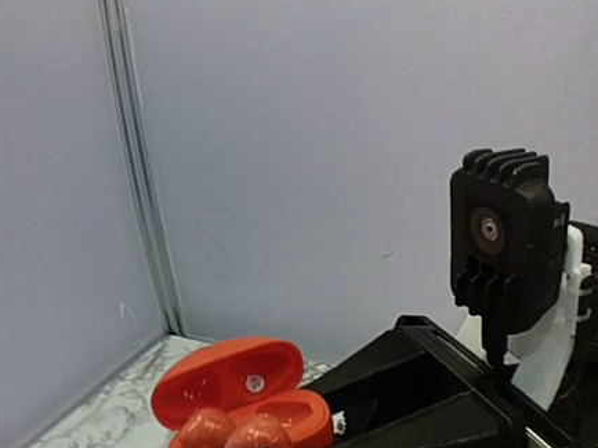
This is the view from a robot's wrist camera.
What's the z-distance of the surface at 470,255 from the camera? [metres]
0.147 metres
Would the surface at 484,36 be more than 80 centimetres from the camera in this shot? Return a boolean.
false
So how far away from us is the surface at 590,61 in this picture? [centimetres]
49.5 centimetres
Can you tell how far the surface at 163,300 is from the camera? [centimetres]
90.5 centimetres
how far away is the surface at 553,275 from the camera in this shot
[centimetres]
12.5 centimetres
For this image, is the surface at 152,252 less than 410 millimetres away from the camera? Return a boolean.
false
